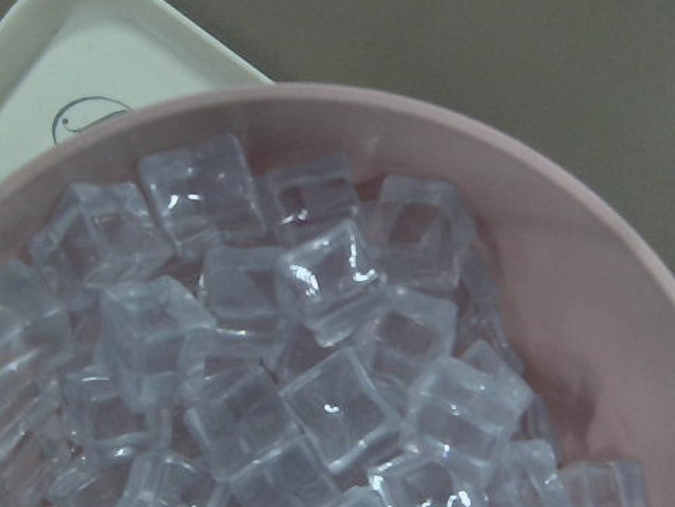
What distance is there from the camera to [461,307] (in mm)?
180

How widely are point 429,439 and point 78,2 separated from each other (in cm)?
18.9

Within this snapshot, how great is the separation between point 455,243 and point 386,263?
2.0 centimetres

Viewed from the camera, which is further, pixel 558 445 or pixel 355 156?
pixel 558 445

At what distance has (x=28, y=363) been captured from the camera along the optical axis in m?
0.14

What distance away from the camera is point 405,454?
6.36 inches

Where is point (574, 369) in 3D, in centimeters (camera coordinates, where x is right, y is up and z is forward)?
(6.6, -3.3, 18.5)

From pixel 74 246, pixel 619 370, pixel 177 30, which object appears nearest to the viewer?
pixel 74 246

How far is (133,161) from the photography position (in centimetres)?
14.5

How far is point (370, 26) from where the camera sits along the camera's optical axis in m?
0.24

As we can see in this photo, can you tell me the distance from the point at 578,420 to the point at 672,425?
36 millimetres

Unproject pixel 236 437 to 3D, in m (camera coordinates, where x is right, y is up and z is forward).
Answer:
(-0.025, -0.045, 0.160)

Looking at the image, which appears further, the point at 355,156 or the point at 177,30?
the point at 177,30

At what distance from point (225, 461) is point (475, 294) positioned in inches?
3.19

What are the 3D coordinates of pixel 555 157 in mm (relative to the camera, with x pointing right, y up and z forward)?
(80, 35, 244)

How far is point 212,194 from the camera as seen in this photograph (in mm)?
156

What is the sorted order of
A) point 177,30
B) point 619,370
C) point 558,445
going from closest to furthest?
point 619,370 → point 558,445 → point 177,30

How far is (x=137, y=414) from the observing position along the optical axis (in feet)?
0.51

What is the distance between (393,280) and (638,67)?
14.7cm

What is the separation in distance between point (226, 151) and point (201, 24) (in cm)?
10.9

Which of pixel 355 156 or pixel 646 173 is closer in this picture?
pixel 355 156

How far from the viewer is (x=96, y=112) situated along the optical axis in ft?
0.76

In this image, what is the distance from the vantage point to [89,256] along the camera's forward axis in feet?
0.49
